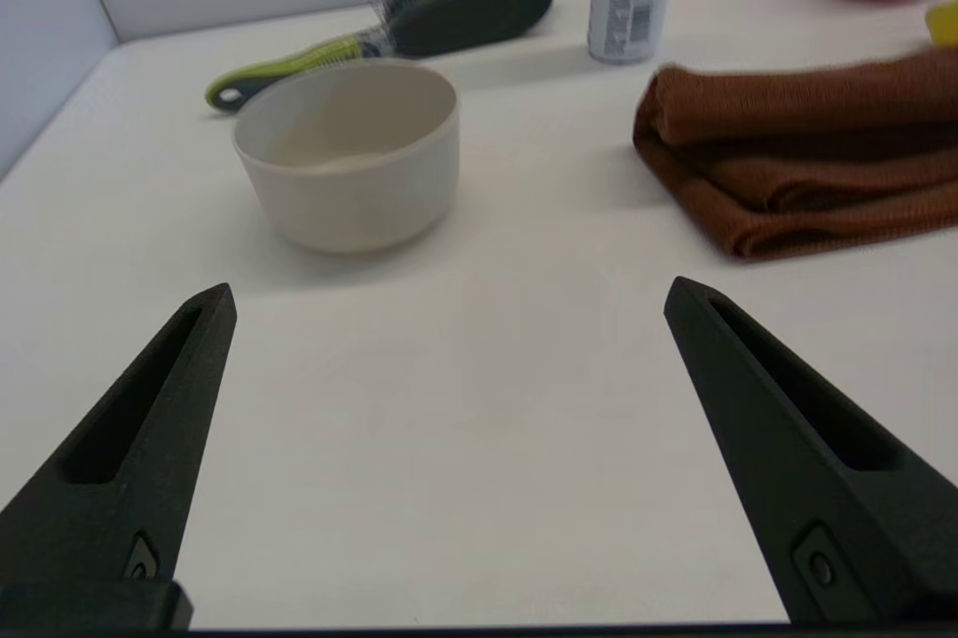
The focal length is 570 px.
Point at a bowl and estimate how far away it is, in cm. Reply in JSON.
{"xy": [347, 150], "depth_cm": 34.6}
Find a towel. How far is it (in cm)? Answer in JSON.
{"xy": [805, 150], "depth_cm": 27.1}
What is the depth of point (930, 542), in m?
0.064
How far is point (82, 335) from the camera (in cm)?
27.8
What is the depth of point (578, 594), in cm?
16.9
